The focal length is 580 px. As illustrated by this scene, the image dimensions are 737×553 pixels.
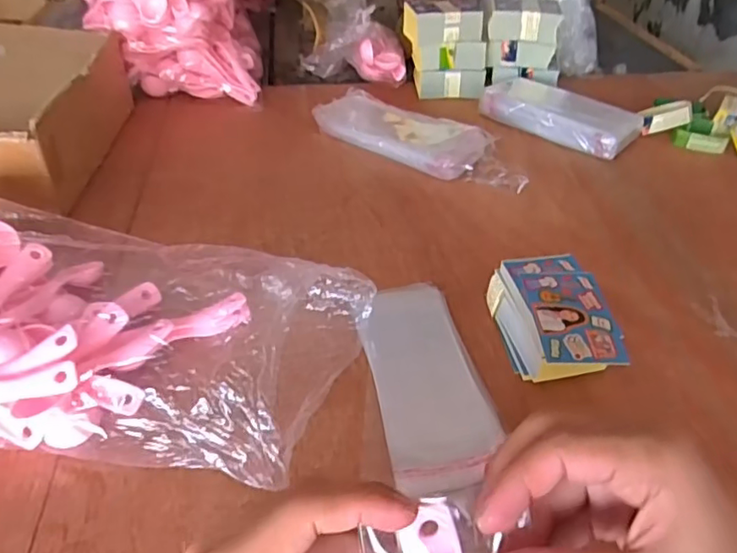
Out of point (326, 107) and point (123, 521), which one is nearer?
point (123, 521)

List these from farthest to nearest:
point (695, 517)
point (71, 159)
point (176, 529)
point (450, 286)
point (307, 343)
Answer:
point (71, 159), point (450, 286), point (307, 343), point (176, 529), point (695, 517)

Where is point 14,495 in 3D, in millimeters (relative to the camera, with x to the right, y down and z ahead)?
(-224, 139, 384)

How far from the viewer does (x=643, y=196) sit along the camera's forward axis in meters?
0.671

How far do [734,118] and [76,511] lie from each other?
2.821 feet

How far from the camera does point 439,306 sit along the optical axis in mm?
507

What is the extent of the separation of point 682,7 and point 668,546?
240.5 cm

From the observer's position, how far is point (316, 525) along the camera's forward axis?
0.701 ft

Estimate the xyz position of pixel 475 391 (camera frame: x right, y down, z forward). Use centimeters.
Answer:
(8.2, 8.8, 43.8)

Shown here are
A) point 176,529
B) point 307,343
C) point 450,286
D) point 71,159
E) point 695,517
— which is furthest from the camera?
point 71,159

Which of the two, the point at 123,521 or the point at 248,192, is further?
the point at 248,192

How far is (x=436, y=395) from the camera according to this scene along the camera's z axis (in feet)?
1.436

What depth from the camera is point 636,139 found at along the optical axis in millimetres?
762

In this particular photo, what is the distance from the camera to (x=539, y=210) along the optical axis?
63.9cm

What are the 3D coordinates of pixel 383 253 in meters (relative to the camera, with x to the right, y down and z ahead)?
(0.015, -0.023, 0.576)

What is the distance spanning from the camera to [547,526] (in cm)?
24.6

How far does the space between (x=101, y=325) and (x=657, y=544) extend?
15.20 inches

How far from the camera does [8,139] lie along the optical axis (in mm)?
561

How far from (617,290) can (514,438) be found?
34.0 centimetres

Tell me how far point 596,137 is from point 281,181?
39.7 centimetres

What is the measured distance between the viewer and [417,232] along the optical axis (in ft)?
1.986

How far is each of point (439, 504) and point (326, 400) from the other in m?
0.213

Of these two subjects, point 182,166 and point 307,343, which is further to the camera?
point 182,166
